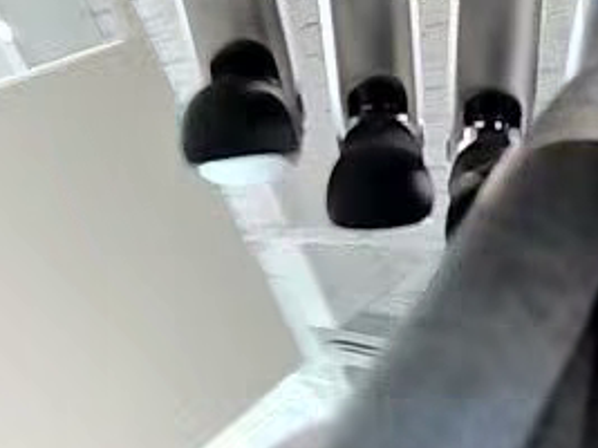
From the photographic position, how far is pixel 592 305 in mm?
77

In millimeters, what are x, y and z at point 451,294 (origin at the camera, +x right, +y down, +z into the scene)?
(17, 8, 77)

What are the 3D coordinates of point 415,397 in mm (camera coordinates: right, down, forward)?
(11, 18, 69)

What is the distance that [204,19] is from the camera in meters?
0.140

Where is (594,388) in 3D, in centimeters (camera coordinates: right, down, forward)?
(3.4, 1.9, 7.6)

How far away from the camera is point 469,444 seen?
0.067 meters

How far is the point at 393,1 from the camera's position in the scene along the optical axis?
15.0 cm

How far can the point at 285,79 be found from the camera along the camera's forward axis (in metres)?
0.151

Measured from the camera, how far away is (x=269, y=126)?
14.4cm

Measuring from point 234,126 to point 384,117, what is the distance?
3.7 centimetres

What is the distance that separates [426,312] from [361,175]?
7.9 centimetres

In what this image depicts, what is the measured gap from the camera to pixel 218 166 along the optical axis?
0.142 m

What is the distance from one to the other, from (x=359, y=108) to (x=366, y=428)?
0.106 m

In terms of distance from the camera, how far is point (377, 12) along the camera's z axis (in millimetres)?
151

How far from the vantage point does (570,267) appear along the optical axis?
0.078 meters
